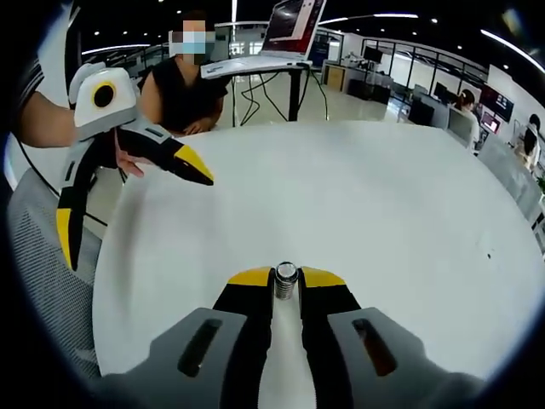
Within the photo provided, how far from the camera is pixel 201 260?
0.17 meters

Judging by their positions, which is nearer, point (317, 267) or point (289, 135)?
point (317, 267)

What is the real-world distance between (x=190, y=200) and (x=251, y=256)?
12.4 centimetres

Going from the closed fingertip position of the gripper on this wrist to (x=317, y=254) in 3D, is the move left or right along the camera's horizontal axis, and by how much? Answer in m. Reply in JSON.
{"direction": "right", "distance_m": 0.036}

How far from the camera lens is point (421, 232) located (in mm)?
203

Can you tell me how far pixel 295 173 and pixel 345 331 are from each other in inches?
10.09

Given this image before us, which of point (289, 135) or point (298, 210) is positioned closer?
point (298, 210)

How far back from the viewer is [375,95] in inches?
135.32

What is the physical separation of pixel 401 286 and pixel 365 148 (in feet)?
1.06

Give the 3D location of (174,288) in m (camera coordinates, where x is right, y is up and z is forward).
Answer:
(-0.104, -0.091, 0.140)

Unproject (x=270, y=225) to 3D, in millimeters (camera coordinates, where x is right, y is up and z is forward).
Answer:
(-11, -33, 209)

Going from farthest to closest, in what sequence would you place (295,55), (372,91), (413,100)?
(372,91) > (413,100) > (295,55)

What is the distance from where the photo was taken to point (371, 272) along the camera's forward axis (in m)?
0.16

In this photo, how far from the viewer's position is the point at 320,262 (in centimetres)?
17.5

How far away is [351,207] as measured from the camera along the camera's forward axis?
23.7 cm

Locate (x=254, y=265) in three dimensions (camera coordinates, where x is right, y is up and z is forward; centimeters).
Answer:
(-2.6, -6.8, 17.0)

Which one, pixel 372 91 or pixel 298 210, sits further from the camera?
pixel 372 91

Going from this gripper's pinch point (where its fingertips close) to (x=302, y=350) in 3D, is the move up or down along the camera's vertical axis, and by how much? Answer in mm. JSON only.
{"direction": "down", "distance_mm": 66}

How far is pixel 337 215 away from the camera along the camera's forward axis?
226 mm

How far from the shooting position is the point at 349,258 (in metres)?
0.18

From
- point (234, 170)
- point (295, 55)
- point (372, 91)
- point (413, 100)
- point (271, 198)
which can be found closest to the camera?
point (271, 198)

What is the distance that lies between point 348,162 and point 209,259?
290 mm

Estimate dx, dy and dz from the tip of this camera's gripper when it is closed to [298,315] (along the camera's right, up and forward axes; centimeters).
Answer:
(1.2, -4.3, 0.8)

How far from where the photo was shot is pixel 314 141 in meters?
0.38

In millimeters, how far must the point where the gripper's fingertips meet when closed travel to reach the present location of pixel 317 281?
39

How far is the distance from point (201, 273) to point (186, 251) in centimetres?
3.3

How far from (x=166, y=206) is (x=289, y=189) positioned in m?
0.18
